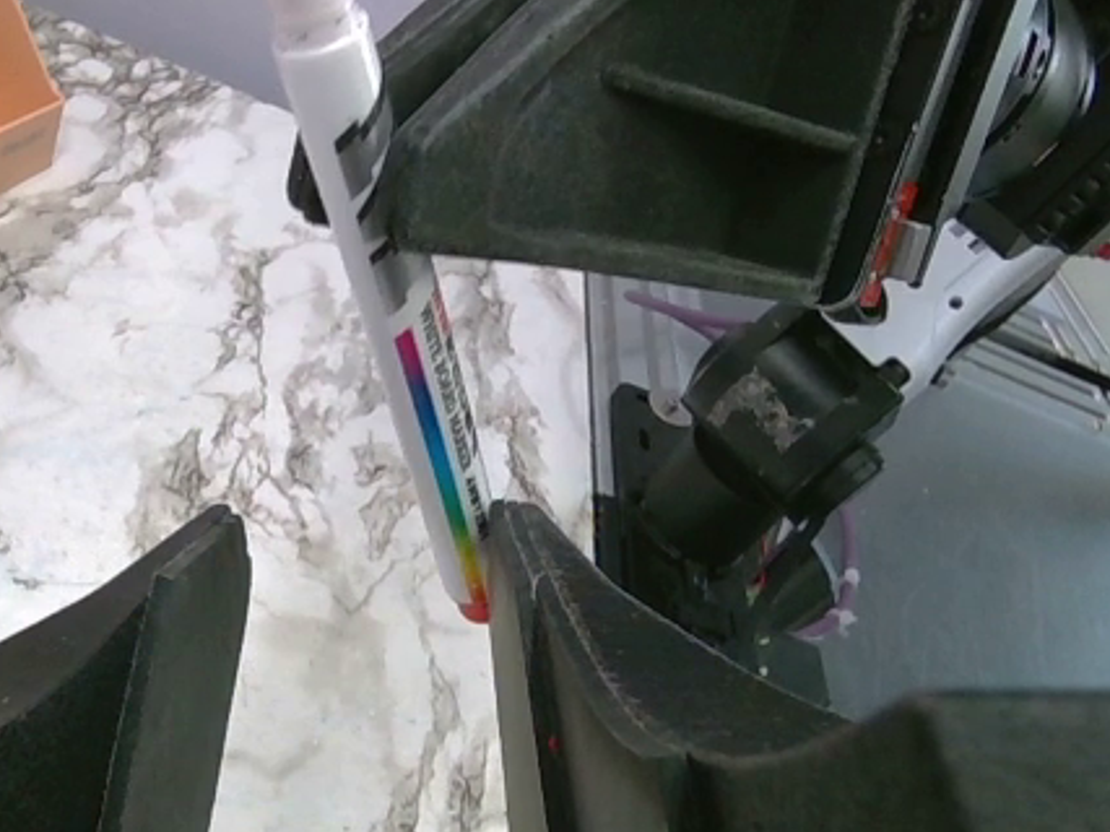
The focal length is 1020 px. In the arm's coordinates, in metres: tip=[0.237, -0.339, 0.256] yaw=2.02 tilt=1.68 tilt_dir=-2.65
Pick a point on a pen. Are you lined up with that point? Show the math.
Pen: pixel (326, 40)
Going straight down, the gripper lands at: (363, 525)
Gap right in the image ≈ -0.027 m
Gap up in the image ≈ 0.000 m
Image right, in the arm's axes = (cos(yaw), sin(yaw)) = (cos(2.02), sin(2.02)) = (-0.434, 0.901)
Image up, in the arm's axes = (-sin(yaw), cos(yaw)) = (-0.901, -0.434)
Move = gap right · image right + gap up · image up = -0.027 · (-0.434, 0.901) + 0.000 · (-0.901, -0.434) = (0.012, -0.024) m
Goal = tip + move = (0.237, -0.339) + (0.012, -0.024) = (0.249, -0.363) m
Length of the move = √(0.012² + (-0.024)²) = 0.027 m
Lined up (within 0.02 m)? 0.027 ≥ 0.02, so no
